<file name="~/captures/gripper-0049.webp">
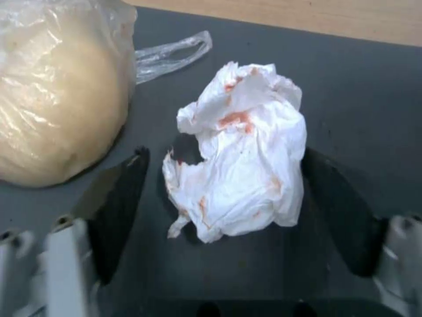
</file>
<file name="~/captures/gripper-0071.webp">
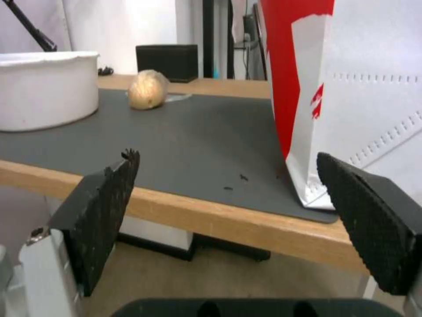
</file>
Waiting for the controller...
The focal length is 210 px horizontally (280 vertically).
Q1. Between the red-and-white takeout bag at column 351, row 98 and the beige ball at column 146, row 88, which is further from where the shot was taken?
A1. the beige ball

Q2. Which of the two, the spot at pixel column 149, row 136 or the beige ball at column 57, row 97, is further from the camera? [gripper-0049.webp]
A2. the spot at pixel column 149, row 136

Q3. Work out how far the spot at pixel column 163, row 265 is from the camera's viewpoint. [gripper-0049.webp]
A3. approximately 102 millimeters

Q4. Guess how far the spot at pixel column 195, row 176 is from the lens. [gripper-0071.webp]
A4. approximately 281 millimeters

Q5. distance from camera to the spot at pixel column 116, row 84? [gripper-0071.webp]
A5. approximately 770 millimeters

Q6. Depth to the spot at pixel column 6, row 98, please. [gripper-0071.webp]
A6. approximately 367 millimeters

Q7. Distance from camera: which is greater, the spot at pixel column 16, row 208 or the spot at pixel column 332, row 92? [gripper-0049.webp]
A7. the spot at pixel column 332, row 92

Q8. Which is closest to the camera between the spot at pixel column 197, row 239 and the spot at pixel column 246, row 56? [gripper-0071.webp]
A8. the spot at pixel column 197, row 239

